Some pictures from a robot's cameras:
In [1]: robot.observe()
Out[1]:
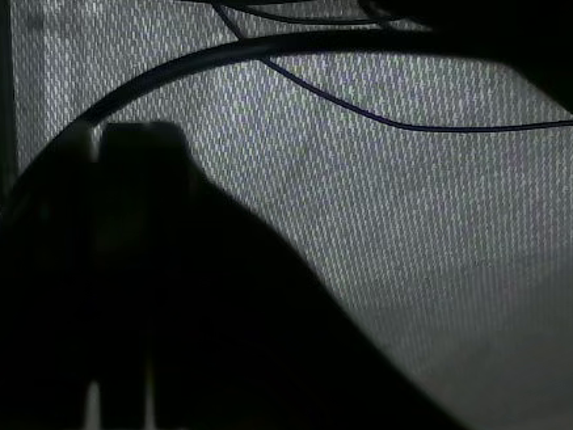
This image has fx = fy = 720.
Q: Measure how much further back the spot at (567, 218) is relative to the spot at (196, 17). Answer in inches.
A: around 7.7 in
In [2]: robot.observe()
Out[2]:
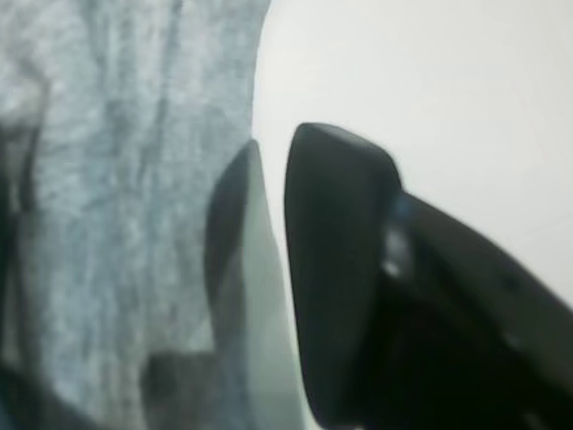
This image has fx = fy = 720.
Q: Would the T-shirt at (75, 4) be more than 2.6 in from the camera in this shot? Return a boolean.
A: true
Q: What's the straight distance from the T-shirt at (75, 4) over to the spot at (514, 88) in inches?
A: around 3.6 in
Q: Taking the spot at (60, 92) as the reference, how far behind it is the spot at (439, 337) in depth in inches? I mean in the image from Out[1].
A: around 10.7 in
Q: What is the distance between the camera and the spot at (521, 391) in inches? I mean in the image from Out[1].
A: around 41.7 in
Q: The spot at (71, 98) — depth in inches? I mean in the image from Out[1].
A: around 28.0 in
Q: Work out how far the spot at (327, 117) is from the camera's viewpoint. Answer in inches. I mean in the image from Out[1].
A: around 30.2 in
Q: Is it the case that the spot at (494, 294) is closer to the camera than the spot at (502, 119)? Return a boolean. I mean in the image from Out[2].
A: true
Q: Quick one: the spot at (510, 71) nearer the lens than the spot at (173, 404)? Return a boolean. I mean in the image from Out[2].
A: false
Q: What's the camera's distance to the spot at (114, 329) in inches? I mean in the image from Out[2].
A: around 4.2 in
